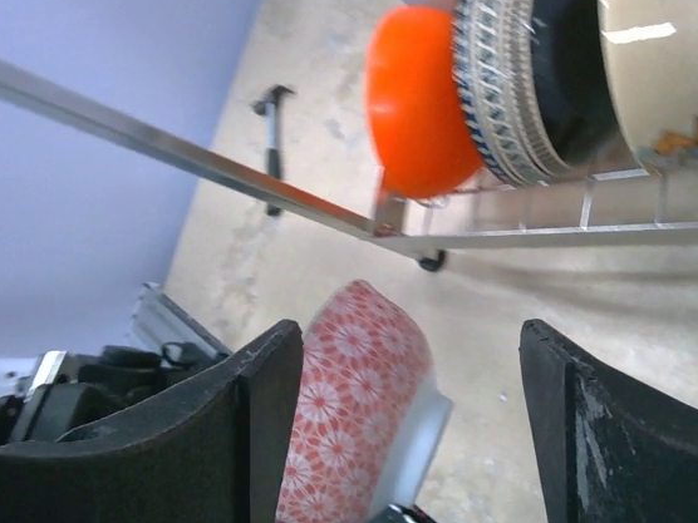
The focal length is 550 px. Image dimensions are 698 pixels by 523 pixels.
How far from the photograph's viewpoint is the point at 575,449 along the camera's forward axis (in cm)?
9.6

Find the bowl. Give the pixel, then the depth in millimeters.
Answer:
(358, 415), 197 millimeters

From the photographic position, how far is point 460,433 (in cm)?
35.8

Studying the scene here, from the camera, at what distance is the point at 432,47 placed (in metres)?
0.28

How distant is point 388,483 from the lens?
8.23 inches

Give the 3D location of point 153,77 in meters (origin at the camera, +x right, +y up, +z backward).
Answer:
(-0.257, 0.246, -0.767)

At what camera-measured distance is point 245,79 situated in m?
0.76

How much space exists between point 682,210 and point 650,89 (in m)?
0.13

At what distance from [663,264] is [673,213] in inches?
1.13

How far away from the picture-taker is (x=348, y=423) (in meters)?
0.20

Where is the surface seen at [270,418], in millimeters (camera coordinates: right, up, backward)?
(-17, -34, -119)

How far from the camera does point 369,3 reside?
1.858 feet

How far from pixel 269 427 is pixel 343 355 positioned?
86 millimetres

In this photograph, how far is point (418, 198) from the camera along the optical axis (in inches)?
12.40

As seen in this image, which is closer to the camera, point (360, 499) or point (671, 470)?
point (671, 470)

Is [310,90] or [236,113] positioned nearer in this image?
[310,90]

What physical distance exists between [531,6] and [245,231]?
479mm

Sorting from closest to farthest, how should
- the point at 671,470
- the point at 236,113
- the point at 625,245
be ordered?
the point at 671,470, the point at 625,245, the point at 236,113
